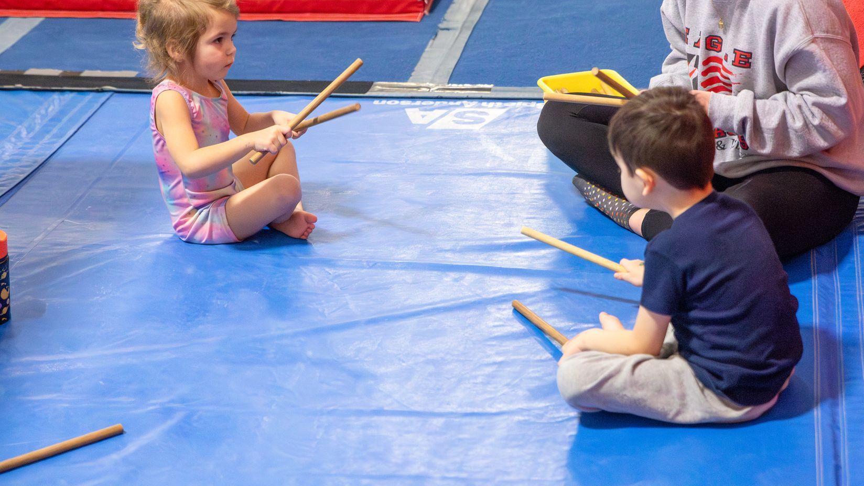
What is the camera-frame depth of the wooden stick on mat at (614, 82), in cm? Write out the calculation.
Opposite edges: (591, 68), (634, 97)
Actual span across the view ≈ 10.6 cm
Span in the image = √((634 − 591)² + (97 − 68)²) = 52 px
Focal length ≈ 1950 px
Depth = focal length × actual span ÷ span in the image = 1950 × 10.6 ÷ 52 = 397.5 cm
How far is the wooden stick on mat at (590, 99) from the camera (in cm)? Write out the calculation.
Opposite edges: (543, 95), (625, 102)
Actual span across the view ≈ 18.1 cm
Span in the image = √((625 − 543)² + (102 − 95)²) = 82 px
Depth = focal length × actual span ÷ span in the image = 1950 × 18.1 ÷ 82 = 430.4 cm
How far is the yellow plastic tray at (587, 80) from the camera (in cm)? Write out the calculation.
Opposite edges: (536, 83), (637, 89)
Actual span across the view ≈ 29.2 cm
Span in the image = √((637 − 536)² + (89 − 83)²) = 101 px
Depth = focal length × actual span ÷ span in the image = 1950 × 29.2 ÷ 101 = 563.8 cm
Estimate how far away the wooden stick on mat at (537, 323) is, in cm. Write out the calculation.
Opposite edges: (512, 300), (565, 343)
Actual span across the view ≈ 14.5 cm
Span in the image = √((565 − 512)² + (343 − 300)²) = 68 px
Depth = focal length × actual span ÷ span in the image = 1950 × 14.5 ÷ 68 = 415.8 cm
